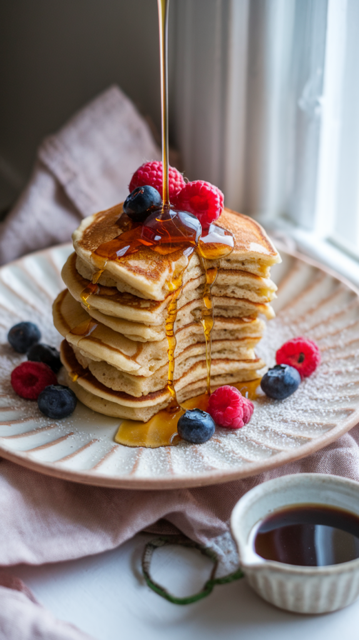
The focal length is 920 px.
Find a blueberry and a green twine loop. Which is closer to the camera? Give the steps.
Blueberry: at (280, 381), depth ~ 41.9 cm
Green twine loop: at (189, 544), depth ~ 36.2 cm
Compare the depths: 36.2 < 41.9
Closer: green twine loop
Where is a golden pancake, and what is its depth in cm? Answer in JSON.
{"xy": [164, 267], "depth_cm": 39.8}
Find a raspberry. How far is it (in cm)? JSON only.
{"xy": [156, 178], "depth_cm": 43.0}
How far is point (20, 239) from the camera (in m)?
0.56
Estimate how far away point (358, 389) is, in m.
0.41
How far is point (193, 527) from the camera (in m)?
0.36
